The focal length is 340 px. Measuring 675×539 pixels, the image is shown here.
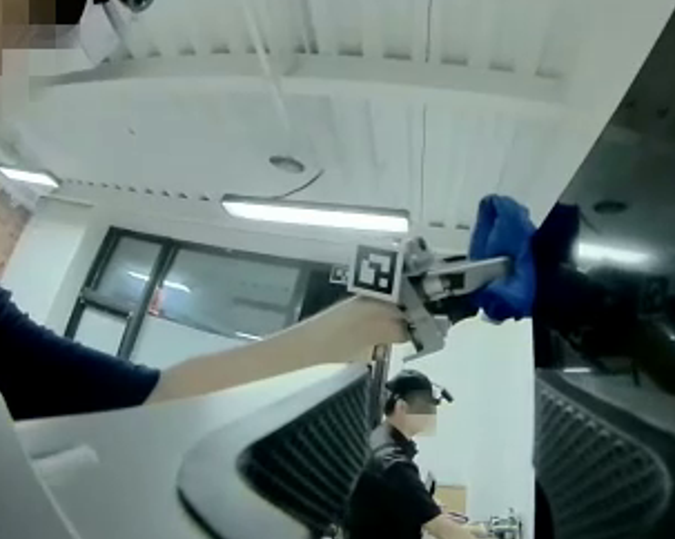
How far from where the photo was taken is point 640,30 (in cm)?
57.4

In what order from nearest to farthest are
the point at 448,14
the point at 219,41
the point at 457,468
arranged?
the point at 448,14
the point at 219,41
the point at 457,468

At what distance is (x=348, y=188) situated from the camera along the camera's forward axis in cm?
252.4

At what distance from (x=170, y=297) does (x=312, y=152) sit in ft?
7.56

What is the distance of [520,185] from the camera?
194.4 cm

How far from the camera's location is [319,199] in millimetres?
2777

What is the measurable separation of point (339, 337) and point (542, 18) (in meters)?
1.46

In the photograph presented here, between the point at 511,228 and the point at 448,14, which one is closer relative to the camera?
the point at 511,228

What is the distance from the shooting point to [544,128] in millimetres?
1445

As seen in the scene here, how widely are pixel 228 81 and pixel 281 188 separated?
121.1cm

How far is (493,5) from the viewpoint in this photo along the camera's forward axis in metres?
0.99

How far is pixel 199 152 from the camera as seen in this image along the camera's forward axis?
2593mm

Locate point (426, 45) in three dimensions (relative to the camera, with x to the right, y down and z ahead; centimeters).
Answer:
(34.5, -100.3, 127.2)

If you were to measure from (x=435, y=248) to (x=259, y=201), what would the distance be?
1.41m

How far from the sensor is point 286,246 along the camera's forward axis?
3.27 metres

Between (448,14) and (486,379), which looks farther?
(486,379)

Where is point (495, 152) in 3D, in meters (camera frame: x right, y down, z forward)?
(0.914, -0.691, 1.755)

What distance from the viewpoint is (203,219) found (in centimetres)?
334.8

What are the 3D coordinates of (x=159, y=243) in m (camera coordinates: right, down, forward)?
(-1.988, -0.231, 3.824)

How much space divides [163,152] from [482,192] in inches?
101.05

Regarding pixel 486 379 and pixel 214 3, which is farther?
pixel 486 379

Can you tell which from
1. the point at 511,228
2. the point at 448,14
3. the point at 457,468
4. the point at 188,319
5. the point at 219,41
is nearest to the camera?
the point at 511,228

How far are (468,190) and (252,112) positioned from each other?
4.977 ft
